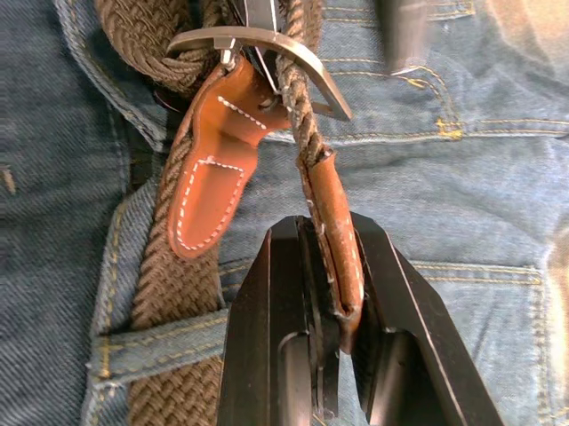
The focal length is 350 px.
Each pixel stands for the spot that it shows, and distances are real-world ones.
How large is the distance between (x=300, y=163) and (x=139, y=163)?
0.081 meters

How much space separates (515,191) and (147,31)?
0.768 feet

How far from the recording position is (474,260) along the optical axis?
0.206 meters

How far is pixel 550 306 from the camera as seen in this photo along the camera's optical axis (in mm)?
235

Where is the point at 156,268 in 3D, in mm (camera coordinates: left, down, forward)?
(40, 18, 108)

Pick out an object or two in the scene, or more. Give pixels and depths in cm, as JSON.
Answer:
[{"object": "denim shorts", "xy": [462, 203], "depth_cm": 20.6}, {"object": "braided belt", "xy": [160, 292], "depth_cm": 10.8}, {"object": "buckle", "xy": [259, 40], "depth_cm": 8.2}]

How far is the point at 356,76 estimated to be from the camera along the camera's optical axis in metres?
0.189

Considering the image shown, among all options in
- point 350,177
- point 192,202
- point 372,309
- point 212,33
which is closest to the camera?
point 372,309

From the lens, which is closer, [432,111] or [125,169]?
[125,169]

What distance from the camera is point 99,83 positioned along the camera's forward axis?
0.401 feet

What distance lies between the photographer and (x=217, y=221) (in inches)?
4.60

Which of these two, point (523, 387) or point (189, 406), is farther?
point (523, 387)

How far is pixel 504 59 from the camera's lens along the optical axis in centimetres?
26.2

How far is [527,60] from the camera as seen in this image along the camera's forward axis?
27.6cm

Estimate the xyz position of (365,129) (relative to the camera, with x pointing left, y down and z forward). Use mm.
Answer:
(-42, -42, 183)

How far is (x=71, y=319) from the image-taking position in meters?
0.109

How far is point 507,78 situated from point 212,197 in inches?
9.81

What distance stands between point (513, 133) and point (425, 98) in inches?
2.95
